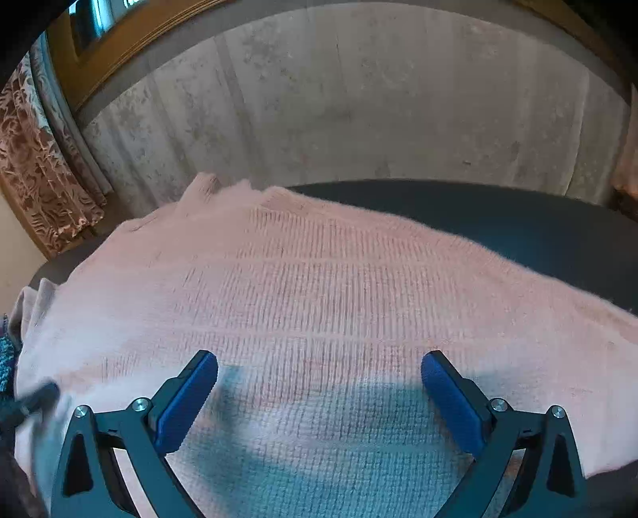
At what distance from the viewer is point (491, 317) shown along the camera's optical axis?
134 millimetres

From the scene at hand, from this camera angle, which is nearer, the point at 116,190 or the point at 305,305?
the point at 305,305

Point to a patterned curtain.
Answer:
(36, 167)

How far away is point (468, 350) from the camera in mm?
120

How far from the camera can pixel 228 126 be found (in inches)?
16.34

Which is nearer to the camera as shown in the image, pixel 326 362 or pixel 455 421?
pixel 455 421

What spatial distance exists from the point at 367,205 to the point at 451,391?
0.226 metres

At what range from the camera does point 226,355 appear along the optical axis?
0.135 meters

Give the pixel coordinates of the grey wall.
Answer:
(359, 99)

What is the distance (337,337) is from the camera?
13.9 centimetres

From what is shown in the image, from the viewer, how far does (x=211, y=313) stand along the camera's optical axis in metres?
0.160

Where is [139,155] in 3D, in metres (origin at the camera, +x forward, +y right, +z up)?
(0.447, -0.444, 0.268)

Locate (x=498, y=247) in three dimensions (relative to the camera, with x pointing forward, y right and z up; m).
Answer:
(0.200, 0.183, 0.015)

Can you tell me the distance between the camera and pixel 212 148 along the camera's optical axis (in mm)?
454

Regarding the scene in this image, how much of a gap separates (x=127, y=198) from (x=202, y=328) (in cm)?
65.8

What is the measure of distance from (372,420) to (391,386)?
0.070 feet

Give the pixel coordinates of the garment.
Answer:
[319,278]

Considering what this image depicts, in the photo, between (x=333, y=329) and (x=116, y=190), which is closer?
(x=333, y=329)

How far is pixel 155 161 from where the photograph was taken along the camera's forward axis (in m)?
0.465

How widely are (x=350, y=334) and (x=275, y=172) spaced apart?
437 millimetres
